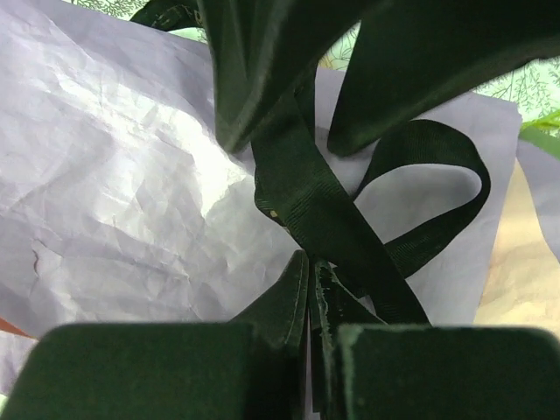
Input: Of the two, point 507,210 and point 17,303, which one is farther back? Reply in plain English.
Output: That would be point 507,210.
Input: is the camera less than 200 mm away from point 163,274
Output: yes
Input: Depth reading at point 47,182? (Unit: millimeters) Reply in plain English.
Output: Point 47,182 sits about 131 mm away.
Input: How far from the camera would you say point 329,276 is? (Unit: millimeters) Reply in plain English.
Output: I'd say 112 mm.
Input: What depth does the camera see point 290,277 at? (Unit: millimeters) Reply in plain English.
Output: About 113 mm.
